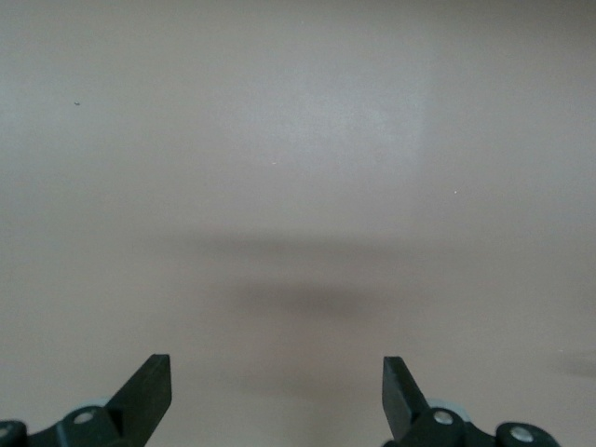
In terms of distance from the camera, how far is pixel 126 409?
115 mm

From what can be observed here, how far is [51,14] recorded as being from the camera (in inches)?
20.45

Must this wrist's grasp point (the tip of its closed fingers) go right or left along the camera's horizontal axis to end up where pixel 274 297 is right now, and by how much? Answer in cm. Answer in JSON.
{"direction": "left", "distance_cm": 3.2}

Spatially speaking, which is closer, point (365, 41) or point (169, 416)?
point (365, 41)

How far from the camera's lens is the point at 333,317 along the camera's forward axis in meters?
0.579

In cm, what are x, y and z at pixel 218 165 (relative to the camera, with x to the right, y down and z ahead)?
(-12.5, -9.4, 54.6)

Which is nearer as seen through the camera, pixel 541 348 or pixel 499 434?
pixel 499 434

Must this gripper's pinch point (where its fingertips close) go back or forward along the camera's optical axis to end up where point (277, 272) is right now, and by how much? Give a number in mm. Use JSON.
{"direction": "forward", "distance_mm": 407}

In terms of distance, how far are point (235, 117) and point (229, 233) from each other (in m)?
0.175

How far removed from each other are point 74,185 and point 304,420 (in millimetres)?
539

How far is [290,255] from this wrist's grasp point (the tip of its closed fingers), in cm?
40.1

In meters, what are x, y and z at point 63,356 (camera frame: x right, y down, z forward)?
(-0.408, 0.222, 0.615)

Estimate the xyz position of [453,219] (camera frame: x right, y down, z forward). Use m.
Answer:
(0.231, -0.012, 0.543)

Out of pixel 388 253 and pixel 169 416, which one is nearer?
pixel 388 253

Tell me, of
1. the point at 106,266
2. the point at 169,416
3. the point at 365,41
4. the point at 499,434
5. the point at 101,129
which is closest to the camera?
the point at 499,434

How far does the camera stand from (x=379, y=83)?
1.688 ft

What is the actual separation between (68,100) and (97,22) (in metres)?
0.120

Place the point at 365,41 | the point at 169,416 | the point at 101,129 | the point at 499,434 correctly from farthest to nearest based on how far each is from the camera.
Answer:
the point at 169,416 → the point at 101,129 → the point at 365,41 → the point at 499,434

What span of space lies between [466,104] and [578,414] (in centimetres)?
53.5

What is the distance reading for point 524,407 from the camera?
1.937 ft

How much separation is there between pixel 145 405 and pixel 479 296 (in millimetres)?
550

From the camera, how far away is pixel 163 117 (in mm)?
538

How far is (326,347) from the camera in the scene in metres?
0.589

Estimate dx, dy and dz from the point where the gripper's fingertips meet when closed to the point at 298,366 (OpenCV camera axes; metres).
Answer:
(0.006, 0.168, 0.433)

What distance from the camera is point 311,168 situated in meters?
0.540

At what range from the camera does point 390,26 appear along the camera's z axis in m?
0.501

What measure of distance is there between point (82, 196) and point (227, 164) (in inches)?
9.43
